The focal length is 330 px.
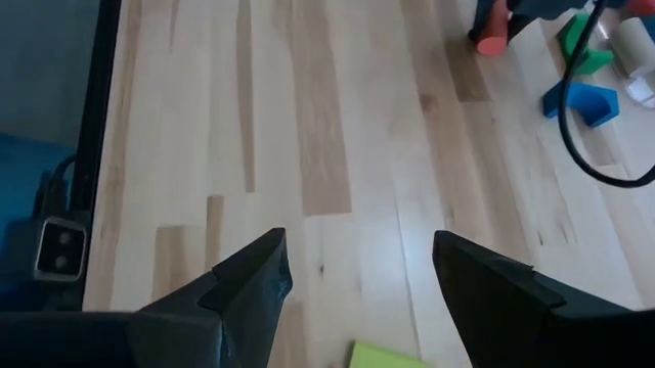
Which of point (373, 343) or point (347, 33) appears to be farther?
point (347, 33)

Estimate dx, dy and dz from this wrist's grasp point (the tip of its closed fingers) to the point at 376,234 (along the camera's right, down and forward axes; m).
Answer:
(0.029, 0.026, 0.198)

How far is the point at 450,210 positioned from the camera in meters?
0.321

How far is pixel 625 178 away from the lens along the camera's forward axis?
13.76 inches

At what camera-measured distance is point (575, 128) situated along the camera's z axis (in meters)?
0.365

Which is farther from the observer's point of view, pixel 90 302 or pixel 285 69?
pixel 285 69

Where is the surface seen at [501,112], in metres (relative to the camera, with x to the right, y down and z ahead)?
(0.185, -0.080, 0.363)

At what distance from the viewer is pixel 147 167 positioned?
1.016ft

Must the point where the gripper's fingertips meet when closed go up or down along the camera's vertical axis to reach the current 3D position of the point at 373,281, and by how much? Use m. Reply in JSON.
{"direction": "down", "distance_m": 0.066}

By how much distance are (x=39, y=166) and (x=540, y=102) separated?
49.2 centimetres

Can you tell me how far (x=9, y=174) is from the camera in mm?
257

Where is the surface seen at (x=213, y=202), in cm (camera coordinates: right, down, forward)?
(-10.9, 1.5, 30.4)

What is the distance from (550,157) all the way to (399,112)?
166 mm

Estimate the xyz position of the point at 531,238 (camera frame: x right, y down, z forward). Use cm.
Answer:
(19.2, 5.1, 31.9)

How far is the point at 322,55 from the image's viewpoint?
36.7cm

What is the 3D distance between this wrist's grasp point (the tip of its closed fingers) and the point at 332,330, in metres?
0.198

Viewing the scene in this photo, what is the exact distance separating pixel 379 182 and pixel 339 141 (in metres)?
0.057

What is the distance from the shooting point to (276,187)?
314 mm

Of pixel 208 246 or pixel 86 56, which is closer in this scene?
pixel 208 246

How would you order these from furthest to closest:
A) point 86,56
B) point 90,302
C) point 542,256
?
point 86,56, point 542,256, point 90,302

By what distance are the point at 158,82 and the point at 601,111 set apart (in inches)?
18.37

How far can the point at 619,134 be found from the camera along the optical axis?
367 millimetres

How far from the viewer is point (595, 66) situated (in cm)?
38.0

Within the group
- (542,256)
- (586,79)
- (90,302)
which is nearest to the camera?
(90,302)

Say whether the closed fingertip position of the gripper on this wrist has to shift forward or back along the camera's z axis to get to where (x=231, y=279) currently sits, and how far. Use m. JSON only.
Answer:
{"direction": "back", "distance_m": 0.039}

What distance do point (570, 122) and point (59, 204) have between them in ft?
1.650

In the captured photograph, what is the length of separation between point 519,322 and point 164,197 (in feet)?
0.997
